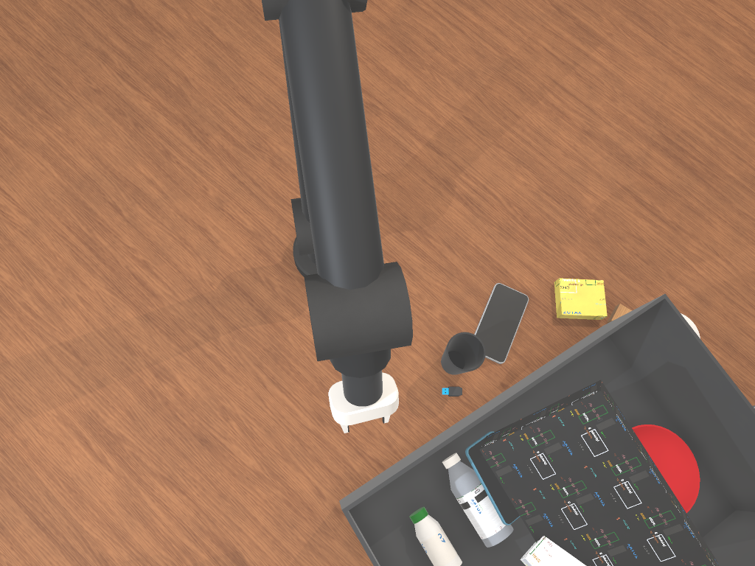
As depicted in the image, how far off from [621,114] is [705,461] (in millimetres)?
739

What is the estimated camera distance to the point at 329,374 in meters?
1.057

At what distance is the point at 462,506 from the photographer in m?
0.970

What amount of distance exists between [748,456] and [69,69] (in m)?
1.466

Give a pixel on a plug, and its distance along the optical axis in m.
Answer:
(452, 391), 1.054 m

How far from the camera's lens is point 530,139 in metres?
1.243

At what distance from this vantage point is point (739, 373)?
3.673ft

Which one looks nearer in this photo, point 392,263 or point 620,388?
point 392,263

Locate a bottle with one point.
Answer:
(475,502)

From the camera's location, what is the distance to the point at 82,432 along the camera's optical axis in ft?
3.258

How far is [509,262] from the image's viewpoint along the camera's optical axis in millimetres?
1152

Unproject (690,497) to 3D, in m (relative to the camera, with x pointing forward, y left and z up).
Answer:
(1.009, -0.548, -0.375)

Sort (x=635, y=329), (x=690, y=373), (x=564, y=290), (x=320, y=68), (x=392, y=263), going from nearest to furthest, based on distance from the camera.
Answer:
(x=320, y=68)
(x=392, y=263)
(x=690, y=373)
(x=635, y=329)
(x=564, y=290)

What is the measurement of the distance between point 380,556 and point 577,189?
2.677 feet

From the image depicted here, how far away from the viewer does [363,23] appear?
4.269 feet

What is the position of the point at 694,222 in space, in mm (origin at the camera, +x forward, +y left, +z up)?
(1214, -668, 128)

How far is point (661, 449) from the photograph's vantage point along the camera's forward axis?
105.1cm

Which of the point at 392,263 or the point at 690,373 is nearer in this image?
the point at 392,263

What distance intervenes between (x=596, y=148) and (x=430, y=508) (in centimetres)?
82.1
